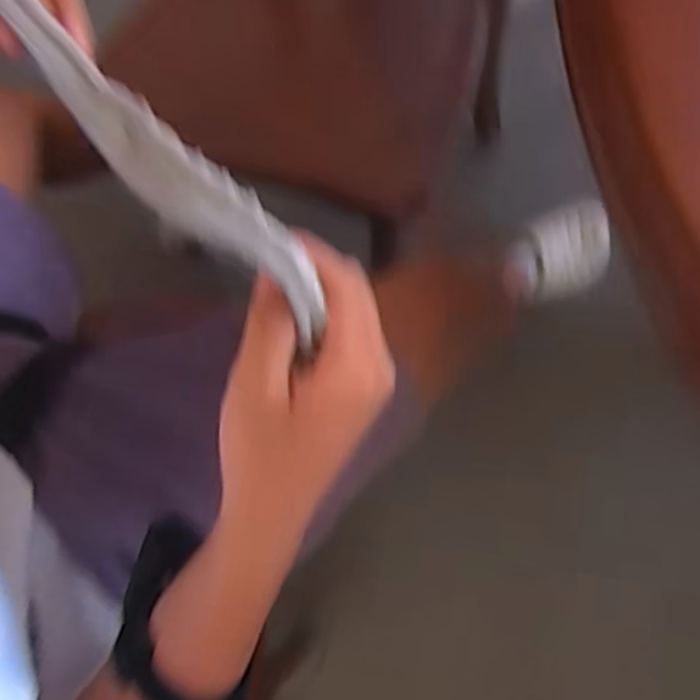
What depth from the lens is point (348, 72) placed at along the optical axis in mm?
1034

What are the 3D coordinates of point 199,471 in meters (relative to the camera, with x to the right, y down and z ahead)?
(-0.111, 0.089, 0.511)

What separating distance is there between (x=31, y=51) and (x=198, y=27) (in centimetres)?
79.5

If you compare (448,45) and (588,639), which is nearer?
(448,45)

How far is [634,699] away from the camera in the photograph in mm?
1209

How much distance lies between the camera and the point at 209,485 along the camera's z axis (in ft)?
1.671

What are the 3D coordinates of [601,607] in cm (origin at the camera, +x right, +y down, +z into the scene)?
(48.2, 49.2, 130.9)

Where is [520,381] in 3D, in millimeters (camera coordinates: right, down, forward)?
(152, 27, 605)

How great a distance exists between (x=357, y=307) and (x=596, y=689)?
3.899ft

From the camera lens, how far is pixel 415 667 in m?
1.304

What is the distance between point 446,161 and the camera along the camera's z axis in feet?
3.618

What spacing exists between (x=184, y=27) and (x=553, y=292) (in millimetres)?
696

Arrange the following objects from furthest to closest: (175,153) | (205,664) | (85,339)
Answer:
(85,339)
(205,664)
(175,153)

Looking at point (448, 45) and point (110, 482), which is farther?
point (448, 45)

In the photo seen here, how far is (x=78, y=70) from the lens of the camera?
0.317 meters

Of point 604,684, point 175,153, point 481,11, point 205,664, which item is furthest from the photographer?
point 604,684

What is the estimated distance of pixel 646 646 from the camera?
1251mm

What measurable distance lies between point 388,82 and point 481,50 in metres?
0.145

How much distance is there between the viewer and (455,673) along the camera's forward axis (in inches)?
50.66

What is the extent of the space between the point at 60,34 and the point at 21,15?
19 mm

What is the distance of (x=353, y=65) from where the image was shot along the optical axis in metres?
1.028

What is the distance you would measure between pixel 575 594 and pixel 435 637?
283mm

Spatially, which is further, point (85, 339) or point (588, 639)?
point (588, 639)
